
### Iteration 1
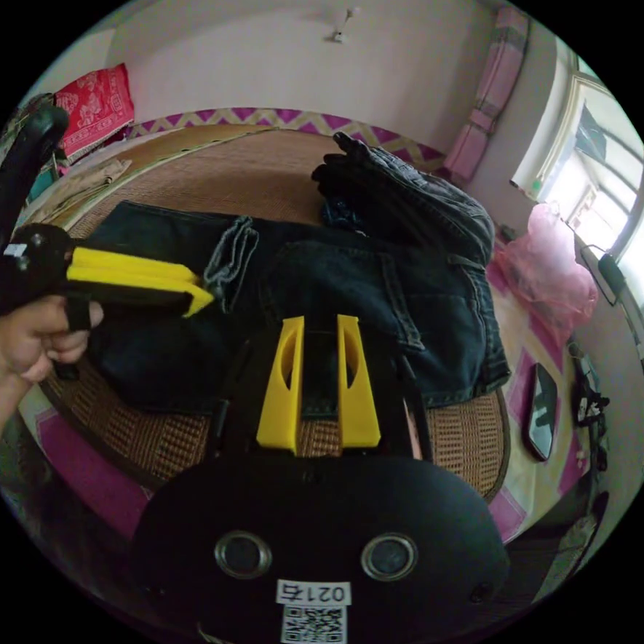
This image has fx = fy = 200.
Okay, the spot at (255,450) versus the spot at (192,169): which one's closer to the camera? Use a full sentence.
Measured from the camera, the closer of the spot at (255,450) and the spot at (192,169) is the spot at (255,450).


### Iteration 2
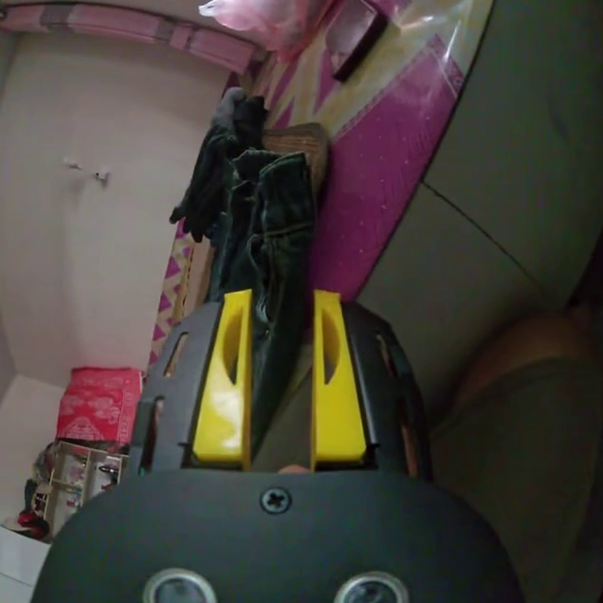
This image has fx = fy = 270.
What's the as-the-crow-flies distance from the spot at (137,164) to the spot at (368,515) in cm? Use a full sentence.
The straight-line distance between the spot at (137,164) and the spot at (368,515) is 232.3 centimetres.

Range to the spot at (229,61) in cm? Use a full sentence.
In this image, the depth of the spot at (229,61) is roughly 121.3 centimetres.


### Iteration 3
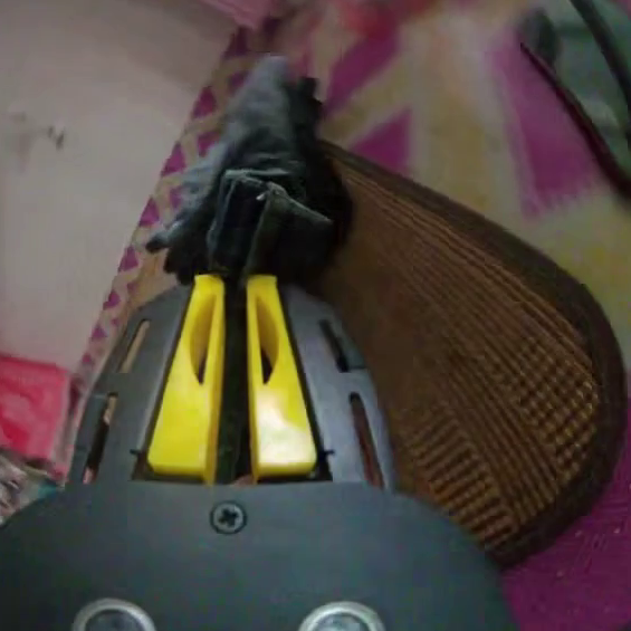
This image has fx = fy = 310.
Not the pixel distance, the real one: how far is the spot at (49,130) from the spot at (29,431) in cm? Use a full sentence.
Going straight from the spot at (49,130) to the spot at (29,431) covers 233.4 centimetres.

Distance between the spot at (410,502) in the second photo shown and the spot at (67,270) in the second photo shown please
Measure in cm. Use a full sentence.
The 3D distance between the spot at (410,502) in the second photo shown and the spot at (67,270) in the second photo shown comes to 288.5 centimetres.

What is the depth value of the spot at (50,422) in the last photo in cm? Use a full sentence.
The spot at (50,422) in the last photo is at a depth of 191.9 centimetres.

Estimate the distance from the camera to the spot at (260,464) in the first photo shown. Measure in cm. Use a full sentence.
The scene depth at the spot at (260,464) in the first photo shown is 4.7 centimetres.

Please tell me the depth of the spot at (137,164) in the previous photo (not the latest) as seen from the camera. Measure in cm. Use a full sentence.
Along the camera's viewing axis, the spot at (137,164) in the previous photo (not the latest) is 165.0 centimetres out.

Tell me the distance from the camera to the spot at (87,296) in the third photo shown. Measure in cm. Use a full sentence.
The estimated depth of the spot at (87,296) in the third photo shown from the camera is 197.7 centimetres.

